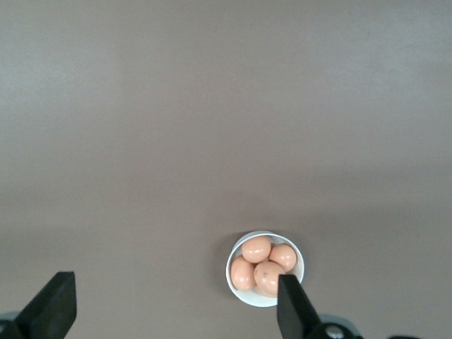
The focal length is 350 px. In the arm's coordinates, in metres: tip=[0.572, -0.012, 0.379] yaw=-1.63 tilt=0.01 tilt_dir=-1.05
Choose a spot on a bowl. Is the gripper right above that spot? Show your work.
Bowl: pixel (252, 297)
Spot straight below the gripper: (191, 167)
Offset right in the picture ≈ 0.090 m
Offset up in the picture ≈ -0.195 m
Picture right, in the arm's axes = (cos(yaw), sin(yaw)) = (cos(-1.63), sin(-1.63)) = (-0.059, -0.998)
Picture up, in the arm's axes = (-sin(yaw), cos(yaw)) = (0.998, -0.059)
Move = offset right · picture right + offset up · picture up = 0.090 · (-0.059, -0.998) + (-0.195) · (0.998, -0.059) = (-0.200, -0.078) m
Target = tip + move = (0.572, -0.012) + (-0.200, -0.078) = (0.372, -0.090) m
Length of the move = √((-0.200)² + (-0.078)²) = 0.215 m
Lined up (within 0.02 m)? 0.215 ≥ 0.02, so no
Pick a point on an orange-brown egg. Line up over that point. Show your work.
Orange-brown egg: pixel (240, 270)
Spot straight below the gripper: (191, 167)
Offset right in the picture ≈ 0.072 m
Offset up in the picture ≈ -0.150 m
Picture right, in the arm's axes = (cos(yaw), sin(yaw)) = (cos(-1.63), sin(-1.63)) = (-0.059, -0.998)
Picture up, in the arm's axes = (-sin(yaw), cos(yaw)) = (0.998, -0.059)
Move = offset right · picture right + offset up · picture up = 0.072 · (-0.059, -0.998) + (-0.150) · (0.998, -0.059) = (-0.154, -0.063) m
Target = tip + move = (0.572, -0.012) + (-0.154, -0.063) = (0.418, -0.075) m
Length of the move = √((-0.154)² + (-0.063)²) = 0.166 m
Lined up to begin with (within 0.02 m)? 0.166 ≥ 0.02, so no
